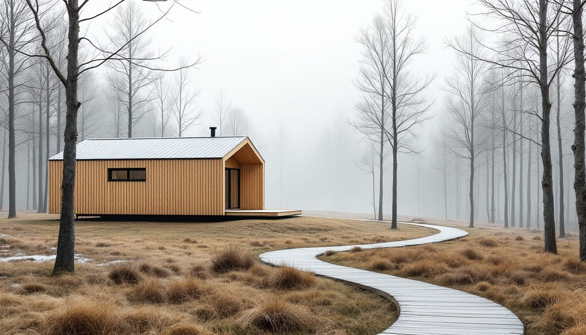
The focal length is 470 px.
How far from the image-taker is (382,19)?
21453mm

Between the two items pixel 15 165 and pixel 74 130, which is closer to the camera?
pixel 74 130

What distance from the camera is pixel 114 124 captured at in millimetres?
41938

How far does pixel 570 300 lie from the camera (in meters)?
5.02

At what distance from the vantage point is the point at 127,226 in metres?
16.8

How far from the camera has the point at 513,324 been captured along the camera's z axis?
4.52 meters

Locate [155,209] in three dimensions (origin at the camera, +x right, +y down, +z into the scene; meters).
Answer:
(-5.36, 1.64, 18.52)

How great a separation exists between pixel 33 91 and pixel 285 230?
19084 millimetres

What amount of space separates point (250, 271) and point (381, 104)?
73.8ft

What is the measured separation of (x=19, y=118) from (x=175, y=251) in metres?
37.3

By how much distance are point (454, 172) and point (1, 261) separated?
48.7 m

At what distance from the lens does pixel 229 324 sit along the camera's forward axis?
185 inches

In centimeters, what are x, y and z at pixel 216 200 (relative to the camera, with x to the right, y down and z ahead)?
(-290, 126, 1797)

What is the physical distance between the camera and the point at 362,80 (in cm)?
2345

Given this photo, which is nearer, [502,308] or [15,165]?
[502,308]

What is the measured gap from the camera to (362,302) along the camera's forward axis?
5836 mm

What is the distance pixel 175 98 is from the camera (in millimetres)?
32312

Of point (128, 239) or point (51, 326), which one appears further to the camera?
point (128, 239)

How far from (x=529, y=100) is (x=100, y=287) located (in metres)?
28.2

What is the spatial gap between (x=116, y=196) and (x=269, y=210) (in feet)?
20.2

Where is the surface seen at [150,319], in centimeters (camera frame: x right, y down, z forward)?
(-138, 146, 457)

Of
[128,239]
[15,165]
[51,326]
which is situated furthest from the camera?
[15,165]

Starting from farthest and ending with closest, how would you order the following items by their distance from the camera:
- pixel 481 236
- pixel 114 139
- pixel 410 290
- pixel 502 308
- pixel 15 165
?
1. pixel 15 165
2. pixel 114 139
3. pixel 481 236
4. pixel 410 290
5. pixel 502 308
